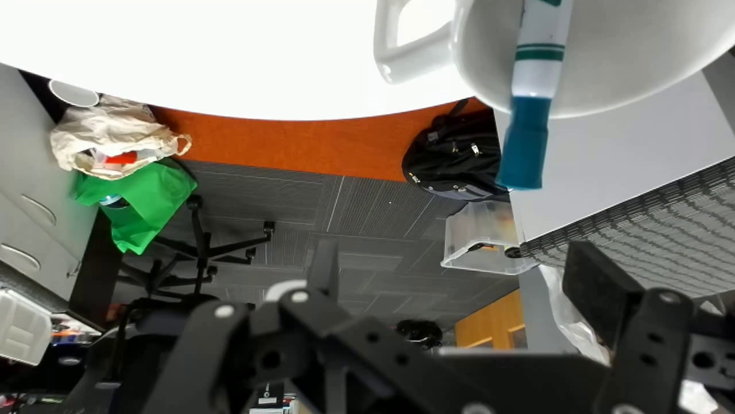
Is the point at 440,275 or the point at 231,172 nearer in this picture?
the point at 231,172

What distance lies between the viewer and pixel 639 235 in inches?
35.16

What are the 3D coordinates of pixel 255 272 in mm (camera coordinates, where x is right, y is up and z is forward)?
(-828, -465, 3019)

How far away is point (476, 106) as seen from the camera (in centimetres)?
140.1

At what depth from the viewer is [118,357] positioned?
6.210 feet

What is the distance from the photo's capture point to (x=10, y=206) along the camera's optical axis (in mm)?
1203

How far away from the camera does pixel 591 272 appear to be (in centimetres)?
14.1

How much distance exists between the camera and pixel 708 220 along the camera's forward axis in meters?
0.826

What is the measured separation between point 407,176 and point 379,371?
153.4 cm

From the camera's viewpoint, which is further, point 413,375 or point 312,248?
point 312,248

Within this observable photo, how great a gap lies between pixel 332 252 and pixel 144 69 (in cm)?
20.3

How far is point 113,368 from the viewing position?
1844mm

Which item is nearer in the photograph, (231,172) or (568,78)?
(568,78)

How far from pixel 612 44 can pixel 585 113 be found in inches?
1.01

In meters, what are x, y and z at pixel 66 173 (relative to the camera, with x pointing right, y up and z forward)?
(-1.056, 0.120, 1.466)

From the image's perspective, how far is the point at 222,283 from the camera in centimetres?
321.6

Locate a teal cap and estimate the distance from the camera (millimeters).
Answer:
[525,146], 155 millimeters

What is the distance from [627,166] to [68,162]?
1.600 m
